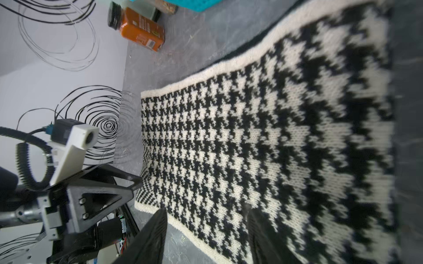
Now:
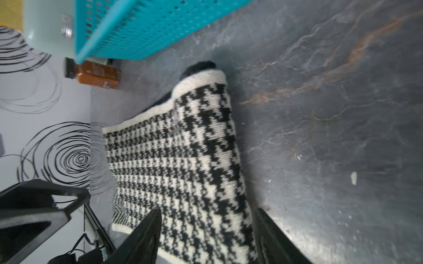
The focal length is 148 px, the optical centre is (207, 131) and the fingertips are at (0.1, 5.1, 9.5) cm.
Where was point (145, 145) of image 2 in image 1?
[196, 113]
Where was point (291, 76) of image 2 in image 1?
out of view
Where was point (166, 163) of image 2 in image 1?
[227, 137]
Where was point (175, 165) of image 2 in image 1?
[246, 140]
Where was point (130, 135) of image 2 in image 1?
[174, 102]
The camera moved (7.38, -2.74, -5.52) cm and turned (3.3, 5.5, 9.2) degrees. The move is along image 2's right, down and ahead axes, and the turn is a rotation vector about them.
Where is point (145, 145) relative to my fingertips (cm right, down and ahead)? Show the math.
Match in image 1: (196, 113)
Lens distortion: small
With the camera's turn undone = (196, 113) rotated by (-3.3, -5.5, -9.2) degrees = (180, 125)
Parallax in x = 180 − 145 = 35 px
Pixels from centre = 180 − 207 = -27 px
Depth = (focal length × move right − pixels from centre × move ahead) / parallax = (148 × 7.38 − (-27) × (-5.52)) / 35 = (1092.24 − 149.04) / 35 = 943.2 / 35 = 26.9 cm
Right of the camera ≈ -11.3 cm
Down from the camera ≈ 2.3 cm
Offset = (right, down, depth) − fingertips = (-11.3, 2.3, 26.9) − (0.1, 5.1, 9.5) = (-11.4, -2.8, 17.4) cm
Between the fingers? no
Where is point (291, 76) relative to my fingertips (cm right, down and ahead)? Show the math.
Match in image 1: out of view, so can't triangulate
Estimated depth ≈ 13.7 cm
Right of the camera ≈ 7.8 cm
Down from the camera ≈ -4.7 cm
Offset = (right, down, depth) − fingertips = (7.8, -4.7, 13.7) − (0.1, 5.1, 9.5) = (7.7, -9.8, 4.2) cm
Between the fingers? no
